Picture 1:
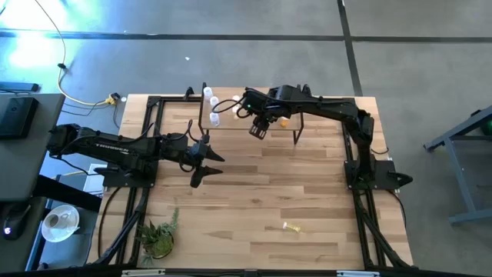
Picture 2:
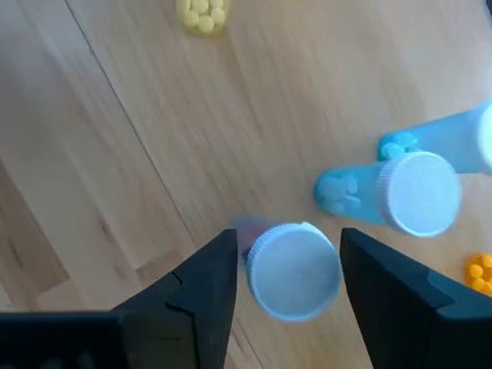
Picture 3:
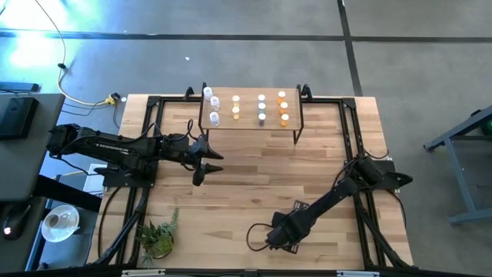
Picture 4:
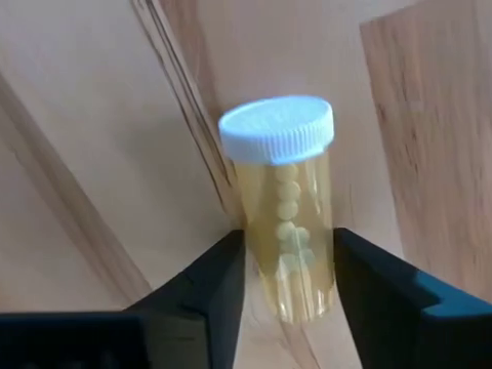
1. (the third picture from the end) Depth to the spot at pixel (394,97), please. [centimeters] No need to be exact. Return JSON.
{"answer_cm": 16}
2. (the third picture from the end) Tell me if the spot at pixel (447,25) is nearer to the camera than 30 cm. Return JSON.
{"answer": true}
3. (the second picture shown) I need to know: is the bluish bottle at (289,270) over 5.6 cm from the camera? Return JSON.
{"answer": true}
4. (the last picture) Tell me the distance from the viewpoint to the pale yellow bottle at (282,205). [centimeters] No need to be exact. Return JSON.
{"answer_cm": 9}
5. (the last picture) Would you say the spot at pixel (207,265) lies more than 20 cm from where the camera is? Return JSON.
{"answer": false}
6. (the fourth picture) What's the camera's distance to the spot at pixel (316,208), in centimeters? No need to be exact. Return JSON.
{"answer_cm": 9}
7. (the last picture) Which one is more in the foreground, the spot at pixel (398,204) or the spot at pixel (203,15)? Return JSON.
{"answer": "spot at pixel (203,15)"}
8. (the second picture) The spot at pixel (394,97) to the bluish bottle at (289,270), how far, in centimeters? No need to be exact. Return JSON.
{"answer_cm": 12}
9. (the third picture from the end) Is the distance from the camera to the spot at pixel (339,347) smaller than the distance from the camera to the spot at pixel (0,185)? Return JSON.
{"answer": true}
